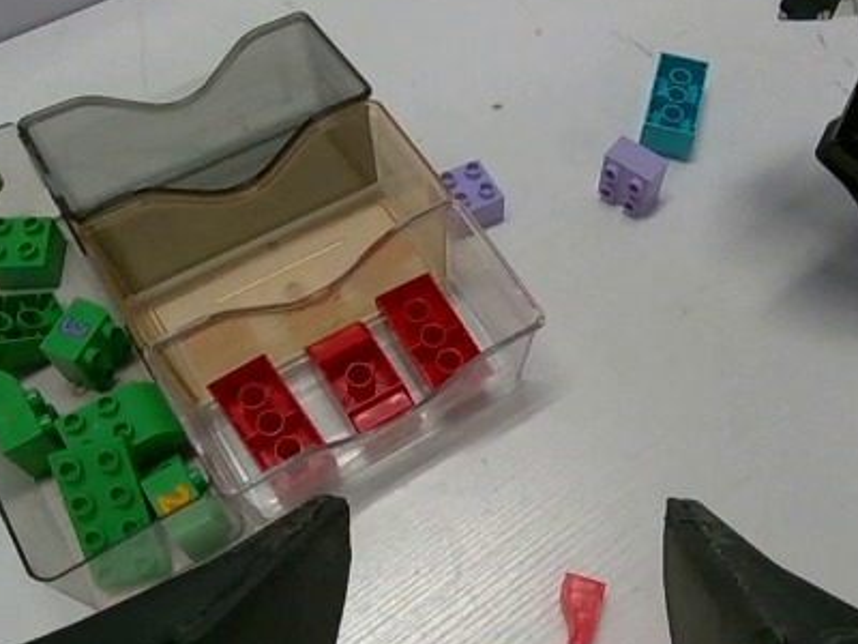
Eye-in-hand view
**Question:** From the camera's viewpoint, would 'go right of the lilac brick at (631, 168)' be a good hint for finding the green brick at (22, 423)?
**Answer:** no

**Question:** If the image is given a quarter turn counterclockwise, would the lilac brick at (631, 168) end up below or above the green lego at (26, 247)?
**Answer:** above

